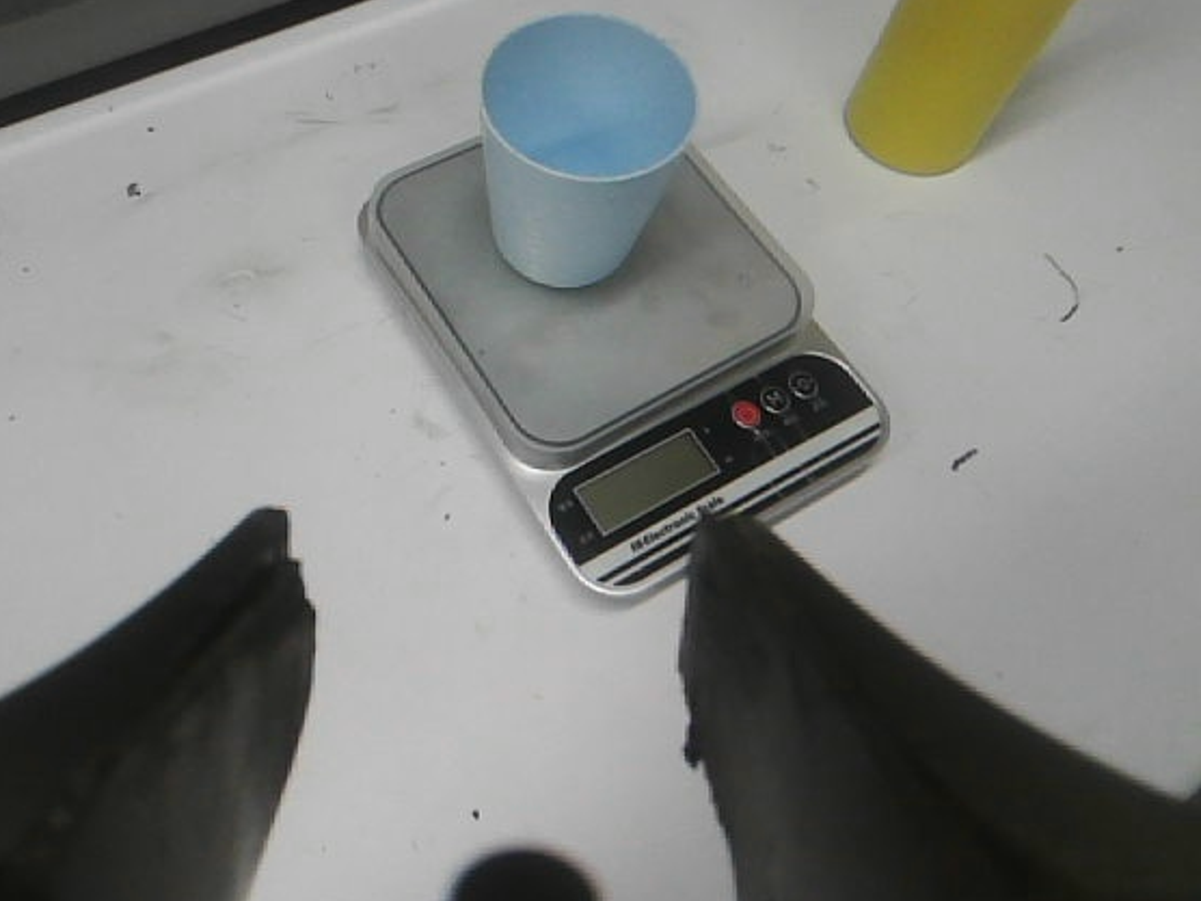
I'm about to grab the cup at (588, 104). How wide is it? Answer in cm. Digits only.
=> 6.8
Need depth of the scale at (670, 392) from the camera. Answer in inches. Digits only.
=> 15.7
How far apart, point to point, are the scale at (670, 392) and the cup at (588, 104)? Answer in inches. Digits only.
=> 4.4
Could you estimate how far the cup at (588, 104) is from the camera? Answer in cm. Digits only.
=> 39.7
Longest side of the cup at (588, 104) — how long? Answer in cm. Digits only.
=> 9.9
